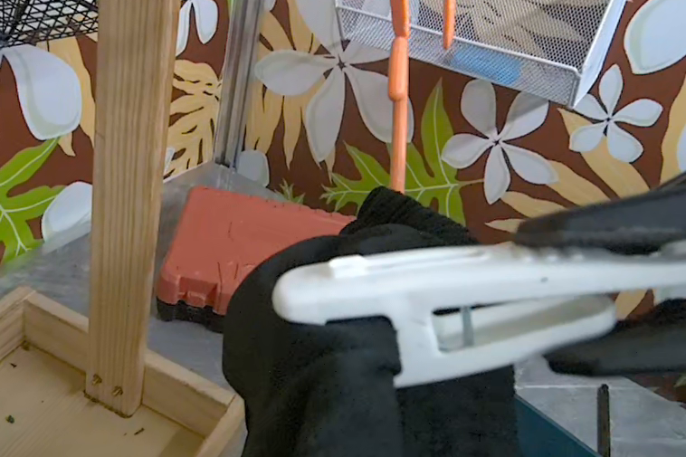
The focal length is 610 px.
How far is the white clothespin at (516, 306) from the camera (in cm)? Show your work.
True size ≈ 2.0 cm
Edges: (510, 244), (522, 361)
Apparent size = √((522 − 510)² + (361 − 244)²) = 118 px
Distance from the camera = focal length × true size / apparent size = 610 × 2.0 / 118 = 10.3 cm
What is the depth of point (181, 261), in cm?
62.2
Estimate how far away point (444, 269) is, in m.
0.104
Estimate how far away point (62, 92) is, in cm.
65.2
